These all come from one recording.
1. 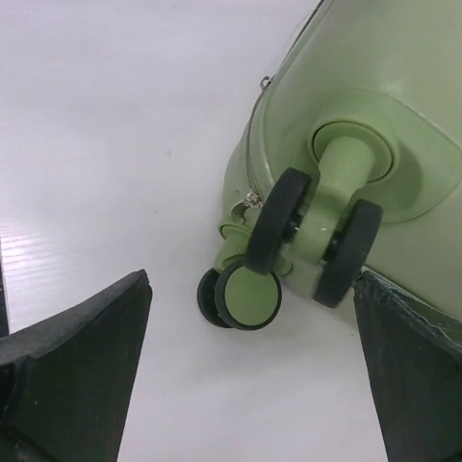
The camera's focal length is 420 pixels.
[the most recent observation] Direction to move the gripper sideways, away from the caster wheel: left.
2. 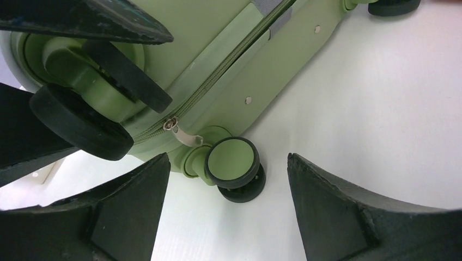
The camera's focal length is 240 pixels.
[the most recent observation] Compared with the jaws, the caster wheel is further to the left in the image.
